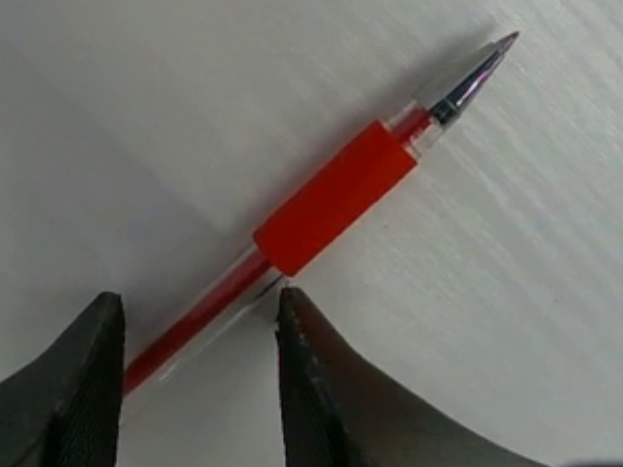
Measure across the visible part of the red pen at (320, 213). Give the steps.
Actual size: about 1.0 cm
Endpoints: (299, 190), (340, 235)
Apparent size = sqrt((340 - 299)^2 + (235 - 190)^2) = 61 px
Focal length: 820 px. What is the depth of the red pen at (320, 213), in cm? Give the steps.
Depth = focal length * actual size / apparent size = 820 * 1.0 / 61 = 13.4 cm
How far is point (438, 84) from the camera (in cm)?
13.7
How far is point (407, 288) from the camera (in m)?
0.150
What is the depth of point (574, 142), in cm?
14.1
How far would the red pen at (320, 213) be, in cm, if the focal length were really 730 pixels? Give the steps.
Depth = focal length * actual size / apparent size = 730 * 1.0 / 61 = 12.0 cm
